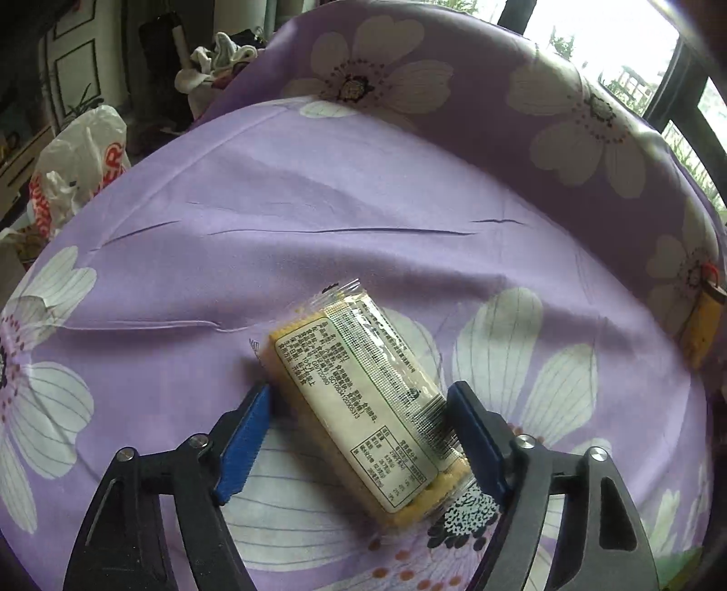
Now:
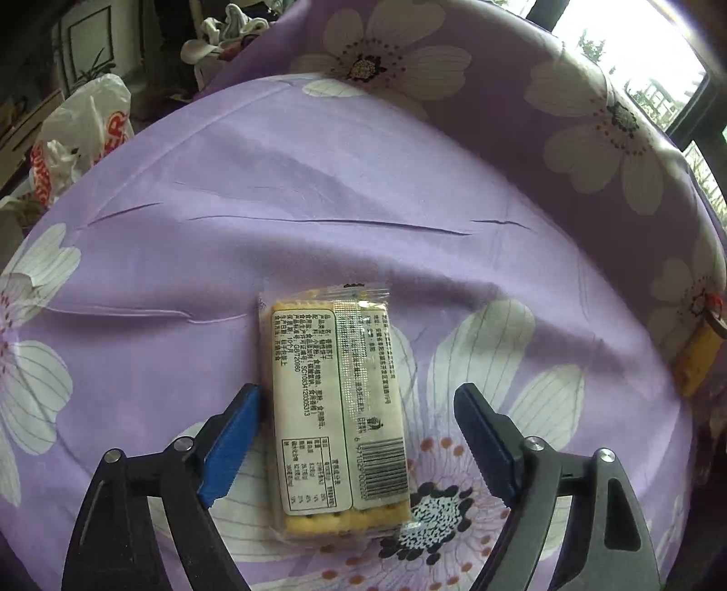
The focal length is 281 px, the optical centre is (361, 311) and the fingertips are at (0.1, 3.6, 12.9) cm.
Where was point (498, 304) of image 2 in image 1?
[508, 293]
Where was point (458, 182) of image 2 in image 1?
[456, 188]
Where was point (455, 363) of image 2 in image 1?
[476, 350]
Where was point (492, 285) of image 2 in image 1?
[500, 276]
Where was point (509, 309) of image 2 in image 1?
[518, 297]
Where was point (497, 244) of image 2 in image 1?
[499, 241]
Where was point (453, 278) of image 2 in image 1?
[464, 273]
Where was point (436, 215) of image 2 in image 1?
[440, 219]
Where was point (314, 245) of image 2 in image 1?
[334, 252]
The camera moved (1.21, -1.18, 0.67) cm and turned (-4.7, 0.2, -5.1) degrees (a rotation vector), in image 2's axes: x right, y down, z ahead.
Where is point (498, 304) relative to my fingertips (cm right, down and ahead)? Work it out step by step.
Match in image 1: (508, 293)
Lens distortion: large, but it mostly cancels out here
Without the rotation = (508, 293) rotated by (4.7, -0.2, 5.1) degrees = (510, 283)
Shift in y = 283 - 304 = -21 px
Pixels from centre = 283 - 311 = -28 px
Depth = (focal length * move down - pixels from centre * move ahead) / shift = (281 * (-1.18) - (-28) * 0.67) / (-21) = (-331.58 - (-18.76)) / (-21) = -312.82 / (-21) = 14.9 cm
Right of the camera ~ 7.9 cm
Down from the camera ~ -0.4 cm
From the fingertips = (right, down, depth) - fingertips = (7.9, -0.4, 14.9) - (0.1, 3.6, 12.9) = (7.8, -4.0, 2.0) cm
Would closing now pinch that exact spot? no
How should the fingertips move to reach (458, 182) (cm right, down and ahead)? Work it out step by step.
Match in image 1: (456, 188)
Lens distortion: too large to triangulate
Estimated depth ~ 20.2 cm
Right of the camera ~ 7.9 cm
Down from the camera ~ -10.5 cm
From the fingertips = (right, down, depth) - fingertips = (7.9, -10.5, 20.2) - (0.1, 3.6, 12.9) = (7.8, -14.1, 7.3) cm
Would closing now pinch that exact spot? no
